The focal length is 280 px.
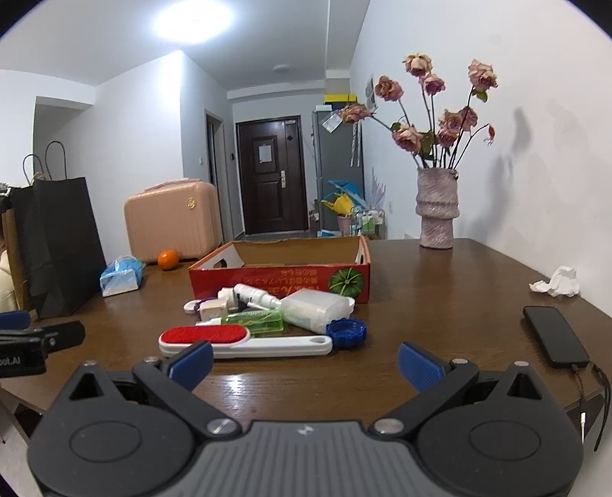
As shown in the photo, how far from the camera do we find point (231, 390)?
292mm

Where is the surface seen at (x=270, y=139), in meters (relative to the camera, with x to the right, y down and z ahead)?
(-0.666, -2.437, 4.645)

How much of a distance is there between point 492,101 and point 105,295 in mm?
1223

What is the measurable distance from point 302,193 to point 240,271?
15.417 ft

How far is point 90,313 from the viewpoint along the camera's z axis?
0.494 meters

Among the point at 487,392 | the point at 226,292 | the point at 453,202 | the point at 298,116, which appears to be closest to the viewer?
the point at 487,392

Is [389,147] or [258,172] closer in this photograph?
[389,147]

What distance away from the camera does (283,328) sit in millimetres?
410

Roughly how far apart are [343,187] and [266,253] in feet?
7.792

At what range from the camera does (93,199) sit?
2.754m

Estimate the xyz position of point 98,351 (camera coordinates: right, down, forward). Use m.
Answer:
(-0.338, 0.123, 0.356)

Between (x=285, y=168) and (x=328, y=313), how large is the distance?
15.937 feet

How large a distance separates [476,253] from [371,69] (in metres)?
2.192

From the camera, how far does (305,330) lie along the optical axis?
0.410 m

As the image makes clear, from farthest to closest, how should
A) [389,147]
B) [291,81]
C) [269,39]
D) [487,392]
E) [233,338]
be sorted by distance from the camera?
[291,81], [269,39], [389,147], [233,338], [487,392]

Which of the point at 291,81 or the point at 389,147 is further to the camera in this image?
the point at 291,81

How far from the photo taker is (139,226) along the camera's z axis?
30.98 inches

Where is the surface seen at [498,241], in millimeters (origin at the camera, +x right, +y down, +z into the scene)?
(597, -106, 740)

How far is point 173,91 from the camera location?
7.931 feet

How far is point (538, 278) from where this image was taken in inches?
19.80

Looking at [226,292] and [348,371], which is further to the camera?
[226,292]

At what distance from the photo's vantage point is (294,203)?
5.015m

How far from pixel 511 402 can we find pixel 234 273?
1.554 ft
